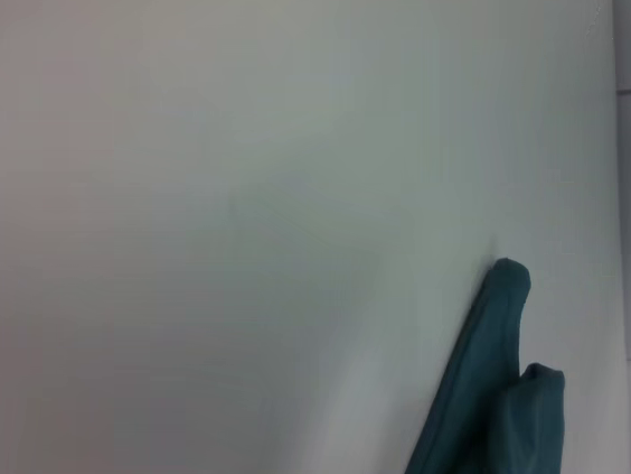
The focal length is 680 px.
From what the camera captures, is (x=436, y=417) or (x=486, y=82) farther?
(x=486, y=82)

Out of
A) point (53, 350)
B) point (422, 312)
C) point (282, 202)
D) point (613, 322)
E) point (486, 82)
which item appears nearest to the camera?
point (53, 350)

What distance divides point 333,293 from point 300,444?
0.124 ft

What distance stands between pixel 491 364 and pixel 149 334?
0.196 m

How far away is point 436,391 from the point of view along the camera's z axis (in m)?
0.246

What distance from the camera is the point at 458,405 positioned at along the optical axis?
0.249 metres

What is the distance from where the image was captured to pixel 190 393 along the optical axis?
121 millimetres

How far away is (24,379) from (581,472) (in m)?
0.563

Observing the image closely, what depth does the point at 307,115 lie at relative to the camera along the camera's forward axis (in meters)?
0.160

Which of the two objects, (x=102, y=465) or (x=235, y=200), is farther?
(x=235, y=200)

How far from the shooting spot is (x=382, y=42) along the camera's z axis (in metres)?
0.202

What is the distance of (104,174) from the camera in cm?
10.4

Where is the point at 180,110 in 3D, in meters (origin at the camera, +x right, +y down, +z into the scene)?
(-0.024, -0.022, 0.120)

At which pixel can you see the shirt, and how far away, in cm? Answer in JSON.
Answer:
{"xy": [497, 406], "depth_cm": 26.1}

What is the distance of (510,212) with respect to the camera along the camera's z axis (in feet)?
1.154

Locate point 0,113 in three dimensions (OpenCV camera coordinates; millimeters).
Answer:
(-40, -16, 88)

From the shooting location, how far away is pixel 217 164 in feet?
0.424

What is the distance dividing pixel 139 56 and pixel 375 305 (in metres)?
0.108
